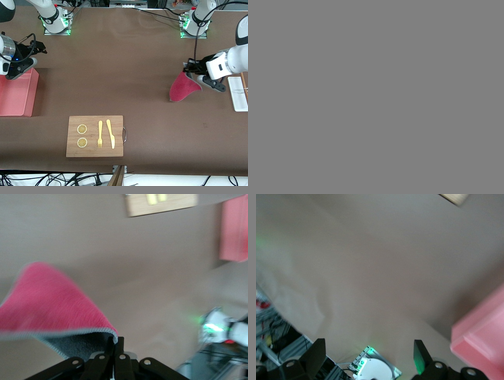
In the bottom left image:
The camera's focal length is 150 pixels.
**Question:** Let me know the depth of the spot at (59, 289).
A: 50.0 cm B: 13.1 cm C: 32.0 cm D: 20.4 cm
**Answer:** D

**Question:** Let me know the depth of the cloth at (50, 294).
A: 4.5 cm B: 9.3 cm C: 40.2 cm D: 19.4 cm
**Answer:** D

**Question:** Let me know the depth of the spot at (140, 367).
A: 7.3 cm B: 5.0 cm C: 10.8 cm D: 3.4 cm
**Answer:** C

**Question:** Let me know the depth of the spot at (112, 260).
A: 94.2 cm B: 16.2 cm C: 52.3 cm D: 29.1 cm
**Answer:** C

